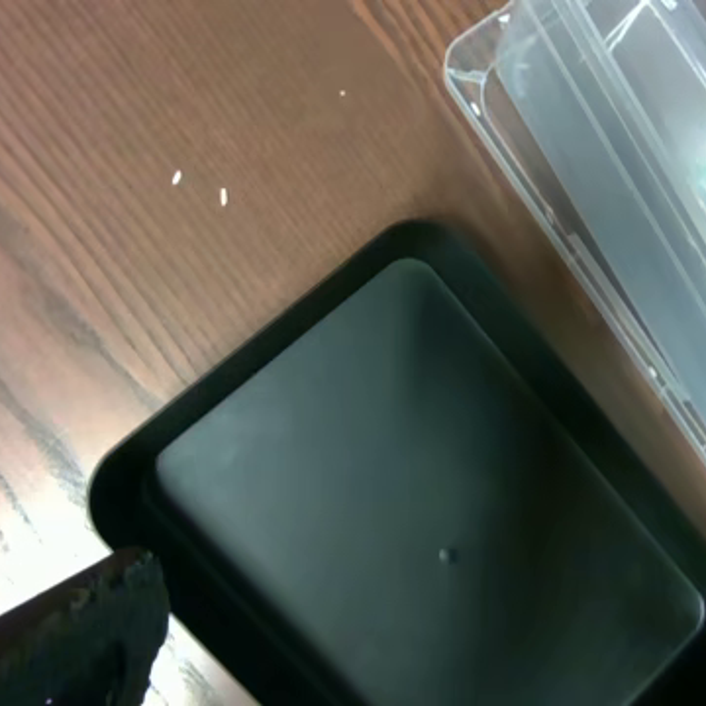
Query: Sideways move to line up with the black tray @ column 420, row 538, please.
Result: left by 13mm
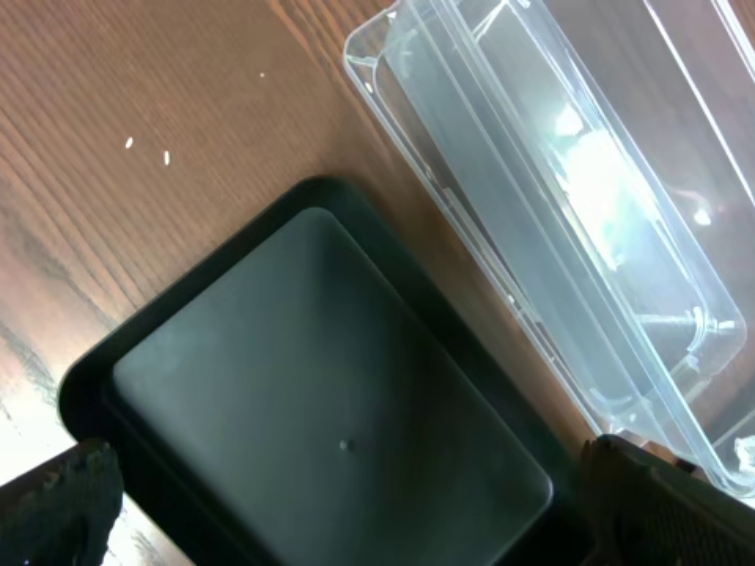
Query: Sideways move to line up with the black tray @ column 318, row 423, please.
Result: left by 17mm
